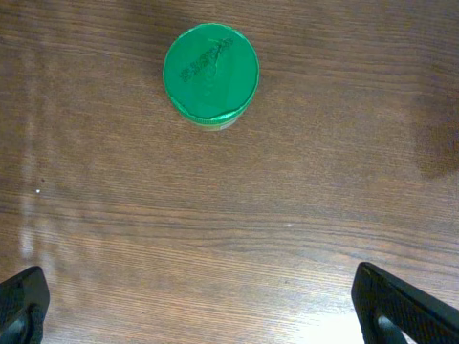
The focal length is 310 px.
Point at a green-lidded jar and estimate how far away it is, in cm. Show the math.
Pixel: (211, 65)
Endpoints: (179, 111), (243, 36)
Size in pixels = √((243 - 179)² + (111 - 36)²) = 99 px
Actual size ≈ 6.6 cm
Depth = focal length · actual size / size in pixels = 310 · 6.6 / 99 = 20.7 cm
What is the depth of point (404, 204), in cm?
29.4
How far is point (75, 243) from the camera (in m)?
0.308
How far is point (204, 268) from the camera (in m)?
0.304
